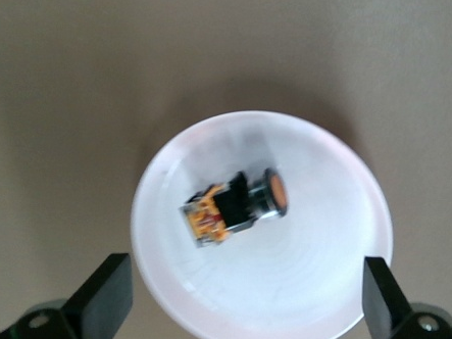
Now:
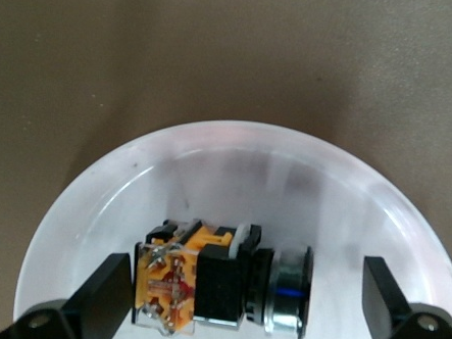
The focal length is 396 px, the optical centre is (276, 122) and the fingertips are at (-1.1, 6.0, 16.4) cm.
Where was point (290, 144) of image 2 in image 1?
[234, 121]
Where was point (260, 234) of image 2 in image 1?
[242, 174]
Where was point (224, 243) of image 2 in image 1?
[223, 187]
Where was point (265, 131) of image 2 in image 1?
[218, 121]
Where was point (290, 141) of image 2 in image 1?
[233, 120]
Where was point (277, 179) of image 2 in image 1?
[239, 142]
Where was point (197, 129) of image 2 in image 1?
[182, 137]
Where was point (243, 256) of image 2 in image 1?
[233, 186]
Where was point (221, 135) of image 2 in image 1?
[197, 134]
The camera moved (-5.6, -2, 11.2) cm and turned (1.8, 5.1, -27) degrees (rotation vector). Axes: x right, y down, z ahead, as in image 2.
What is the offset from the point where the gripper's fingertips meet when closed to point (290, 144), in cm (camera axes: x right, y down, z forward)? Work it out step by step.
Match in image 1: (234, 121)
Lens distortion: small
Corrected for the turn = (234, 121) rotated by (-1.8, -5.1, 27) degrees = (201, 106)
Parallax in x = 201 - 290 = -89 px
Pixels from centre = 201 - 276 = -75 px
Depth = (focal length * move right - pixels from centre * move ahead) / parallax = (396 * (-5.6) - (-75) * 11.2) / (-89) = (-2217.6 - (-840)) / (-89) = -1377.6 / (-89) = 15.5 cm
Right of the camera = (x - centre x) * depth / focal length = (290 - 276) * 15.5 / 396 = 0.5 cm
Down from the camera = (y - centre y) * depth / focal length = (144 - 122) * 15.5 / 396 = 0.9 cm
Offset = (right, down, depth) - fingertips = (0.5, 0.9, 15.5) - (-1.1, 6.0, 16.4) = (1.6, -5.1, -0.9) cm
Is that point where the fingertips would close? no
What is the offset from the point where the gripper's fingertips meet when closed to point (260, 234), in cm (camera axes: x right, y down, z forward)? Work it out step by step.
Match in image 1: (242, 174)
Lens distortion: small
Corrected for the turn = (242, 174) rotated by (-1.8, -5.1, 27) degrees = (184, 157)
Parallax in y = 157 - 234 = -77 px
Pixels from centre = 157 - 122 = 35 px
Depth = (focal length * move down - pixels from centre * move ahead) / parallax = (396 * (-2) - 35 * 11.2) / (-77) = (-792 - 392) / (-77) = -1184 / (-77) = 15.4 cm
Right of the camera = (x - centre x) * depth / focal length = (260 - 276) * 15.4 / 396 = -0.6 cm
Down from the camera = (y - centre y) * depth / focal length = (234 - 122) * 15.4 / 396 = 4.4 cm
Offset = (right, down, depth) - fingertips = (-0.6, 4.4, 15.4) - (-1.1, 6.0, 16.4) = (0.5, -1.6, -1.0) cm
Is that point where the fingertips would close? maybe
